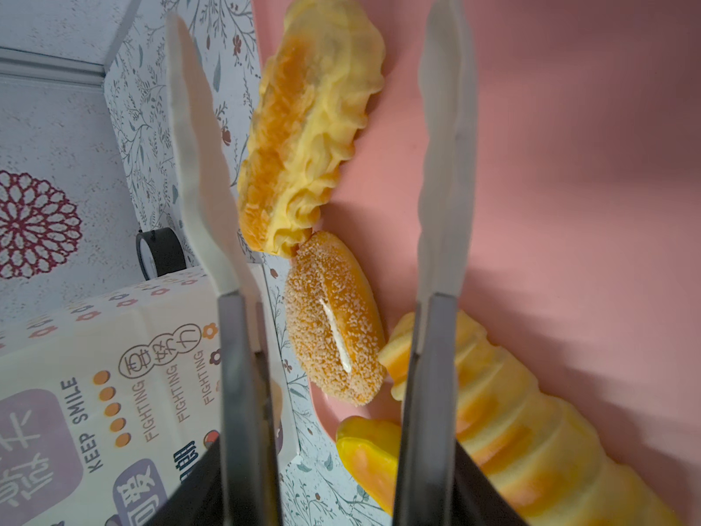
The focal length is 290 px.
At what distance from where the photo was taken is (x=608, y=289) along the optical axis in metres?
0.124

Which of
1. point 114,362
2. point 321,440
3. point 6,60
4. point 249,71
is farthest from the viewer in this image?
point 6,60

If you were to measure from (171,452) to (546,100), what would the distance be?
314mm

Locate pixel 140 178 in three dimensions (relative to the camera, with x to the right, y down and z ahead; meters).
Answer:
(-0.356, -0.134, 0.477)

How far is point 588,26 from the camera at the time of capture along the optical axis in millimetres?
108

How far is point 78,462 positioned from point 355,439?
0.181 metres

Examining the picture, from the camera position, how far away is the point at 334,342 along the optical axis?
0.176 m

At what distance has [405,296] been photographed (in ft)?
0.614

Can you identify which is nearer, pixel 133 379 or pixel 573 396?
pixel 573 396

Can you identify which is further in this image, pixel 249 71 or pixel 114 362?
pixel 249 71

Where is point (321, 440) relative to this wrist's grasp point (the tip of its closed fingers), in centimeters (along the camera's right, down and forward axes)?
(-2.5, 12.2, 20.9)

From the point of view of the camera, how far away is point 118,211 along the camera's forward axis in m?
0.579

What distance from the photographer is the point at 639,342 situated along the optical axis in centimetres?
12.3

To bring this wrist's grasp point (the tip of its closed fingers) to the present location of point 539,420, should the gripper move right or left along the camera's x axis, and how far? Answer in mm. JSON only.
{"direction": "right", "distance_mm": 86}

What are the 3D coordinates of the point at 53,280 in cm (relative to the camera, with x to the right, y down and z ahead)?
(-54.4, 3.0, 51.2)

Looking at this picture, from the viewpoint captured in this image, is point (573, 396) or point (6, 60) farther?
point (6, 60)

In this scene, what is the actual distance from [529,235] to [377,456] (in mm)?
148

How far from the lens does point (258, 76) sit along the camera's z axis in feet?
0.758

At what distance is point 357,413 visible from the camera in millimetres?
246

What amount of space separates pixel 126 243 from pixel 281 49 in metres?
0.621

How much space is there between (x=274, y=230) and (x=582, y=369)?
17.1cm

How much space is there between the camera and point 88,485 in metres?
0.189

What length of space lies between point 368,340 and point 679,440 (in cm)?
13.2

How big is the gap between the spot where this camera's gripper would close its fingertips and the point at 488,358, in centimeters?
8.5

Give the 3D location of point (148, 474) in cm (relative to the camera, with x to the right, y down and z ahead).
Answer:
(-15.1, 14.7, 21.5)

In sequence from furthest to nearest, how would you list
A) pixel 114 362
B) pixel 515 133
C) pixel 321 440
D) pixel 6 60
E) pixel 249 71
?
pixel 6 60 > pixel 321 440 > pixel 249 71 > pixel 114 362 > pixel 515 133

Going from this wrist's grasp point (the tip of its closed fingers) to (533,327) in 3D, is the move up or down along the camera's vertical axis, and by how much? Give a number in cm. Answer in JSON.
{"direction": "up", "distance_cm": 1.9}
